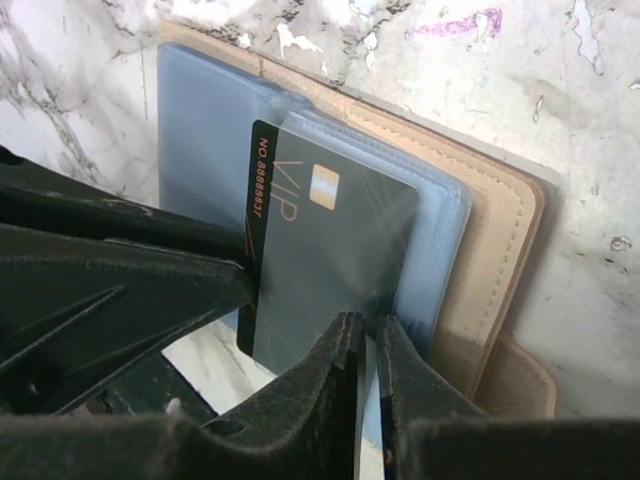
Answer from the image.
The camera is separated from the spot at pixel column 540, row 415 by 122 millimeters.
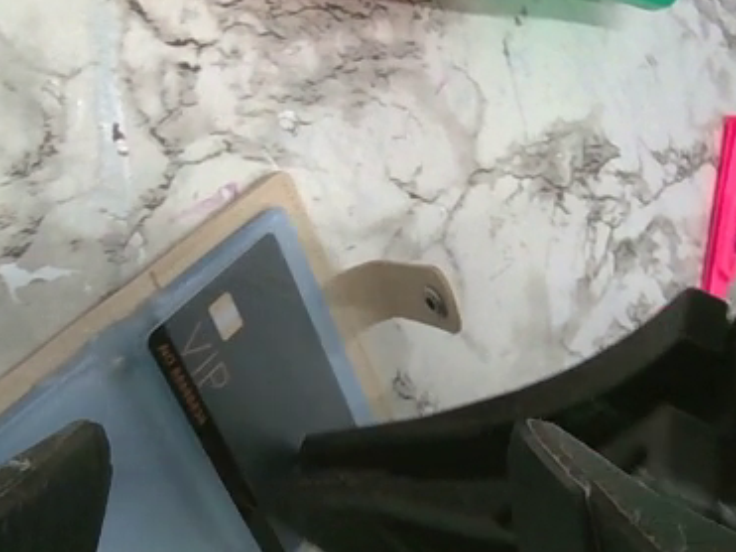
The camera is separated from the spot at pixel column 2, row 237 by 196 millimeters.
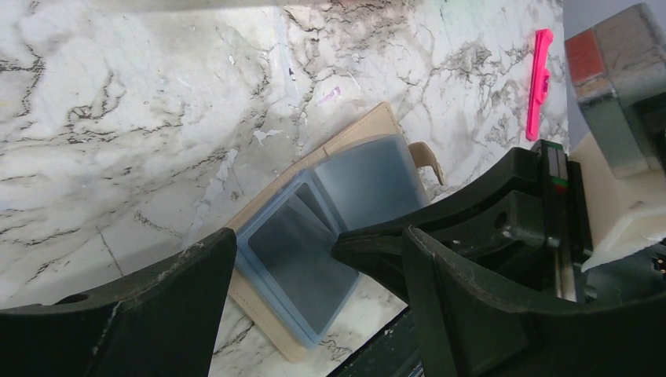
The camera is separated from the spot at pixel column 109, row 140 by 149 millimeters.
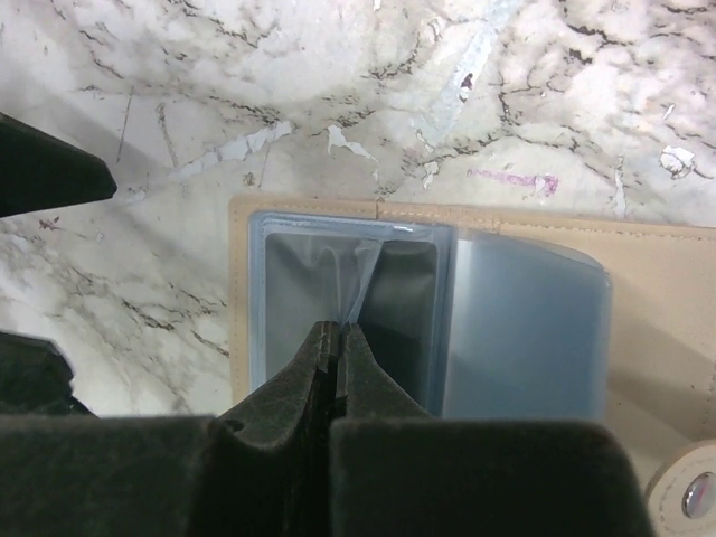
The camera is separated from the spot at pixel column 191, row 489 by 32 millimeters.
